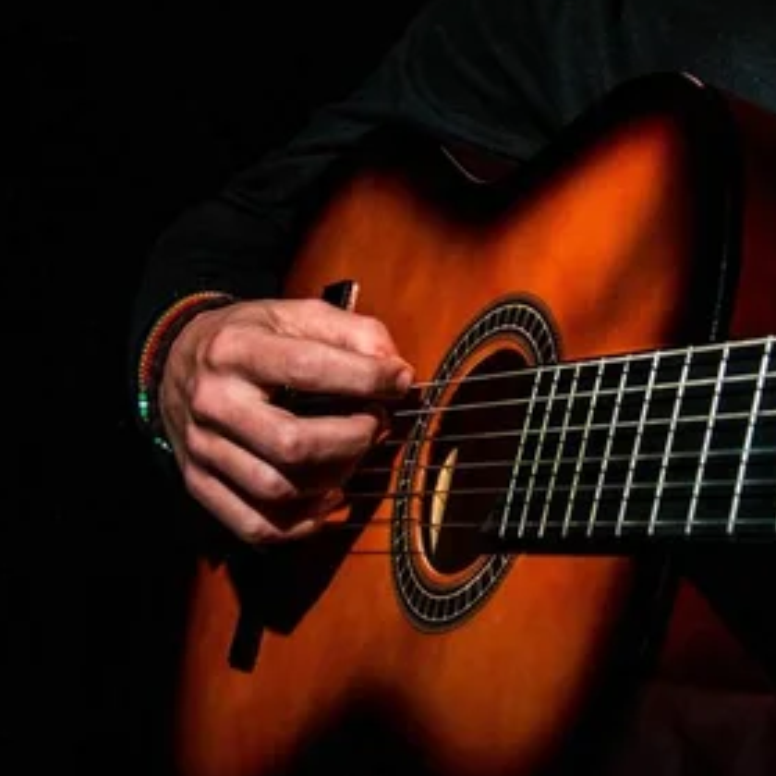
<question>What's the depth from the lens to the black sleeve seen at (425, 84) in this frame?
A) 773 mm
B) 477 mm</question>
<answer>A)</answer>
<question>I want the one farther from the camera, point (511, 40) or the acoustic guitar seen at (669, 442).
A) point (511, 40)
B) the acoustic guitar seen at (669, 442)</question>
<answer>A)</answer>
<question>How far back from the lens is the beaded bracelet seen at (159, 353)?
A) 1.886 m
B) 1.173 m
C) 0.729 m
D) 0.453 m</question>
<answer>C)</answer>
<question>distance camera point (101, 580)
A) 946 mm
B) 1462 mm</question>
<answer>A)</answer>
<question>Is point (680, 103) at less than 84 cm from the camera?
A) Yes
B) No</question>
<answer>A)</answer>
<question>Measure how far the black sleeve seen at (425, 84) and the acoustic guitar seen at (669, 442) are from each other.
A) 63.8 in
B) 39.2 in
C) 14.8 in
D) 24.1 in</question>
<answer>C)</answer>
